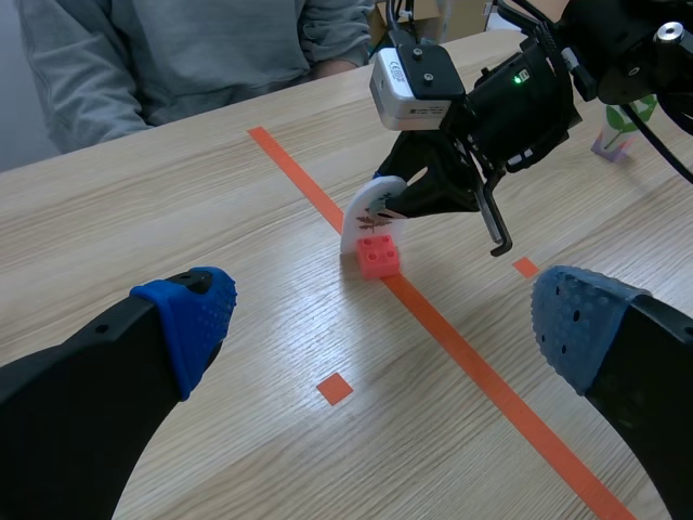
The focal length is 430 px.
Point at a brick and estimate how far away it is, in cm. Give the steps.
Location: (378, 257)
Edge pixels: (373, 234), (382, 278)
Span in the image = √((382 − 373)² + (278 − 234)²) = 45 px
Real span ≈ 4.0 cm
Depth = focal length × real span / span in the image = 430 × 4.0 / 45 = 38.2 cm
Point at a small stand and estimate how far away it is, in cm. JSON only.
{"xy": [619, 124], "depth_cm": 48.2}
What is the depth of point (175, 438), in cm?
29.7
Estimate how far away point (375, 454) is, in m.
0.296
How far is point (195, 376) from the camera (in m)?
0.101
